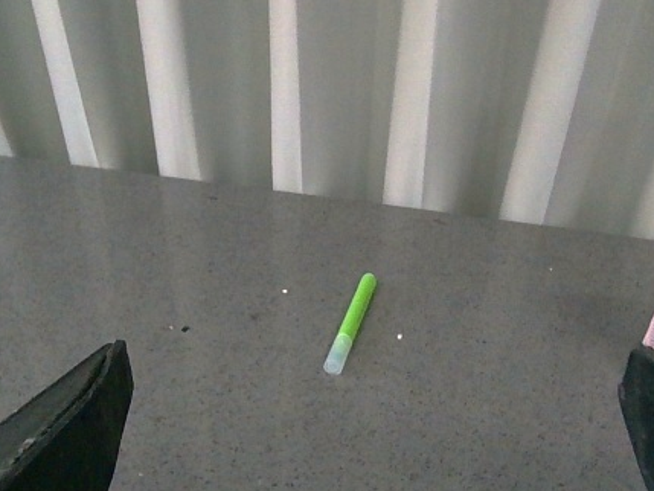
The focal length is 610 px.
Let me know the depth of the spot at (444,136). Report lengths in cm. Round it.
69
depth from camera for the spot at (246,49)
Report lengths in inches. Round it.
28
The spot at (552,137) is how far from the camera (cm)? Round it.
66
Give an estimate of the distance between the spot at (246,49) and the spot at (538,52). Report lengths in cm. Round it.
33
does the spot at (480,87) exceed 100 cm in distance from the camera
no
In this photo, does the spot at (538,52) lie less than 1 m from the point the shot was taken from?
yes
